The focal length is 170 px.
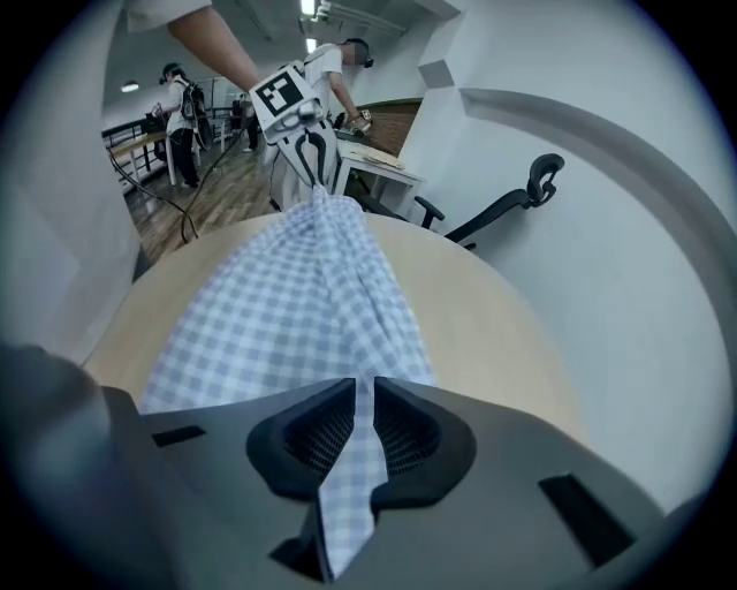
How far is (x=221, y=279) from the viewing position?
0.175 metres

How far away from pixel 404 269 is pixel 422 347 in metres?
0.148

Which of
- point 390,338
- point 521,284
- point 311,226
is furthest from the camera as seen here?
point 521,284

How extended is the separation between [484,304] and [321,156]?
42.4 cm

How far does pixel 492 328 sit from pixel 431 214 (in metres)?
0.984

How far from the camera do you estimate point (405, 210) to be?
1252mm

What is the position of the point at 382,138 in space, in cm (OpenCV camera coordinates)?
(25.4, -223.8, 207.7)

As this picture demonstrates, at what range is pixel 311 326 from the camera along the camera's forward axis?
6.89 inches

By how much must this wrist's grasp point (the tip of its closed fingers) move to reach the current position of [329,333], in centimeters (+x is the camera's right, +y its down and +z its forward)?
(-3.0, -0.9, 7.2)

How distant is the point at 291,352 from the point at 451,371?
192 millimetres

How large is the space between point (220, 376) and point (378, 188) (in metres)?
2.118

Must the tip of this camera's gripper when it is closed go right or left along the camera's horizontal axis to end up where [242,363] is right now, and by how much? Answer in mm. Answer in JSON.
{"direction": "left", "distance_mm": 102}

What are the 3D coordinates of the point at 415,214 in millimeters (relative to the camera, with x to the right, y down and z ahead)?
(405, -626, 1334)

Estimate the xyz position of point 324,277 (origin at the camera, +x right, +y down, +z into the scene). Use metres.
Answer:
(-0.055, -0.019, 0.226)

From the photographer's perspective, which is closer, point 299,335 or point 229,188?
point 299,335

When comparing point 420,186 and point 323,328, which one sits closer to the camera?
point 323,328

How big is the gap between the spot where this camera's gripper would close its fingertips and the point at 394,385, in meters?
0.027

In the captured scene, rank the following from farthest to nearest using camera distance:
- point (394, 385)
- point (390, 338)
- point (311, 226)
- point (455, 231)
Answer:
point (455, 231) → point (311, 226) → point (390, 338) → point (394, 385)

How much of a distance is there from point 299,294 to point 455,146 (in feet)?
4.945

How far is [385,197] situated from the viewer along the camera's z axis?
5.432 feet

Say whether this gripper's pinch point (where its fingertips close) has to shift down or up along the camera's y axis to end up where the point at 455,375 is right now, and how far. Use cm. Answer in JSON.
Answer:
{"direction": "down", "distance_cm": 5.5}

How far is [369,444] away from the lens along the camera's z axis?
125 millimetres

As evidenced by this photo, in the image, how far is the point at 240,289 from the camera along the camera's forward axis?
0.575 ft

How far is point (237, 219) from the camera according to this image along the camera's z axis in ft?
4.305

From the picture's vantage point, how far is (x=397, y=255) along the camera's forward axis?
1.072 feet

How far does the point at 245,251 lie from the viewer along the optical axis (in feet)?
0.693

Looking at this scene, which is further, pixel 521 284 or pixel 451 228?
pixel 451 228
